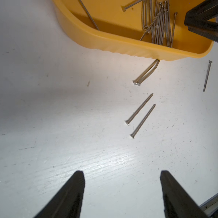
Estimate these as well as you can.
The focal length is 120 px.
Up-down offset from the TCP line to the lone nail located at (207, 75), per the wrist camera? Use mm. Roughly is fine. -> up by 15 mm
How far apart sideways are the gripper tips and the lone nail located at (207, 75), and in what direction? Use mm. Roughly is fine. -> right by 209 mm
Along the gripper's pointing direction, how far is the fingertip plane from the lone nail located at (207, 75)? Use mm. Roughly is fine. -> 244 mm
